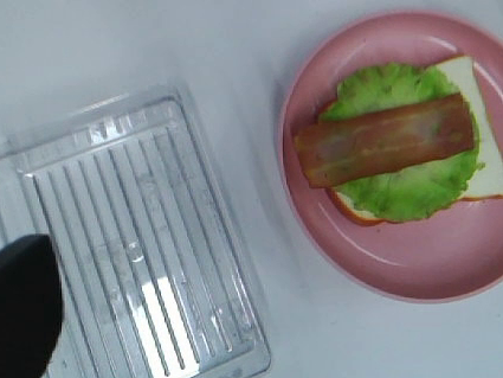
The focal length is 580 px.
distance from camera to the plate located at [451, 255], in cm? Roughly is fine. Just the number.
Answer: 44
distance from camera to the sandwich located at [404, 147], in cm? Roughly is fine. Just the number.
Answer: 41
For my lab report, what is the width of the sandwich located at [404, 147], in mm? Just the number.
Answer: 143
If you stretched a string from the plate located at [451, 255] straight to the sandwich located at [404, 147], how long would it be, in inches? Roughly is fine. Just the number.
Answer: 4
